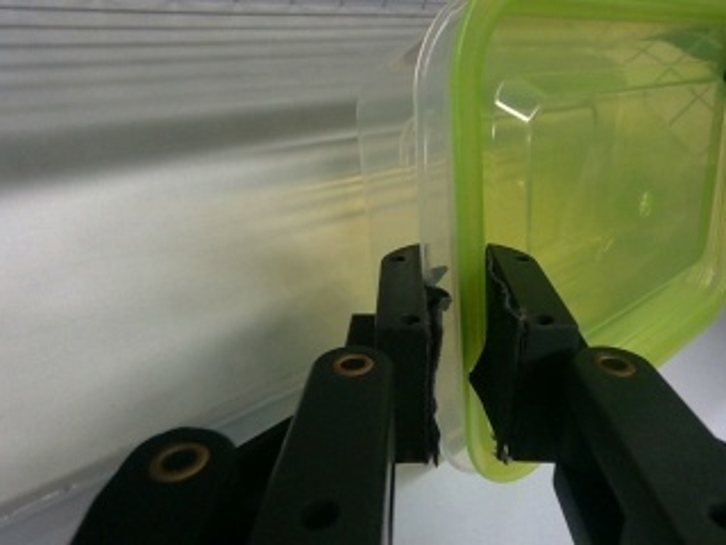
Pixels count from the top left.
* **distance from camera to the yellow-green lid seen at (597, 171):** 167 millimeters
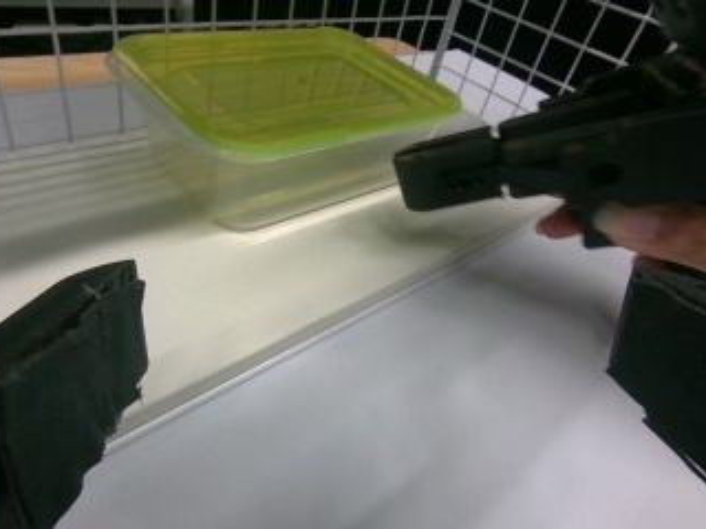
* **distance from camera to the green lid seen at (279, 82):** 284 millimeters
